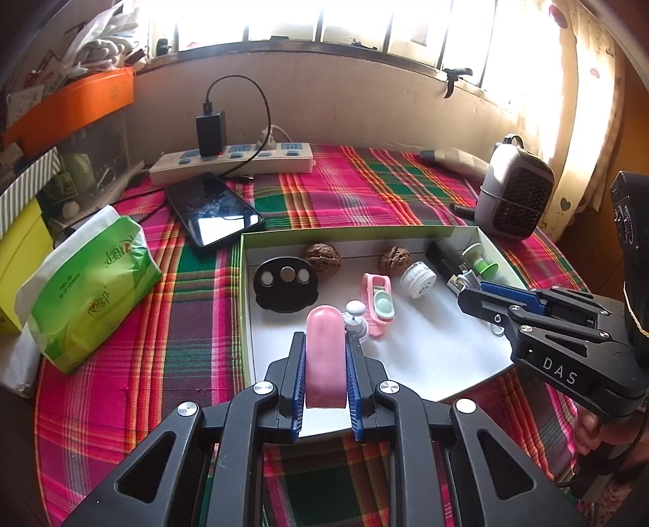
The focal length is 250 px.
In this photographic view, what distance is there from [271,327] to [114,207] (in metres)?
0.32

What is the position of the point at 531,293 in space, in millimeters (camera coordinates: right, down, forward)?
(145, 12, 129)

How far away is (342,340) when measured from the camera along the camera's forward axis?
108 millimetres

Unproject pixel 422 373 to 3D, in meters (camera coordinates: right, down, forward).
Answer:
(0.069, 0.069, 0.156)

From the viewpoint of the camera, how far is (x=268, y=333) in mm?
166

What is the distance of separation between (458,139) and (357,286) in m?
0.57

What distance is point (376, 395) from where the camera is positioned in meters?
0.07

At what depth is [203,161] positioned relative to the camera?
30.5 cm

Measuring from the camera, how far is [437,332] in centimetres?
18.1

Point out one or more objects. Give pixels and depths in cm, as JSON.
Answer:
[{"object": "white cardboard box", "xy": [426, 357], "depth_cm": 16.6}, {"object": "smooth pink rounded bar", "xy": [325, 357], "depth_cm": 10.3}]

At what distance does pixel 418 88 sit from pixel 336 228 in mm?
469

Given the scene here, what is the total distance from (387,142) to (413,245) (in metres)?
0.39

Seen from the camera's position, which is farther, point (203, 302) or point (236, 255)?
point (236, 255)

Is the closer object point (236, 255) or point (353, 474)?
point (353, 474)

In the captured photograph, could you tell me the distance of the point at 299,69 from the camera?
0.35 m

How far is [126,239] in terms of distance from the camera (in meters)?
0.15

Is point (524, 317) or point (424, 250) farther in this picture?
point (424, 250)

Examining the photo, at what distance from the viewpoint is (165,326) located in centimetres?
15.9
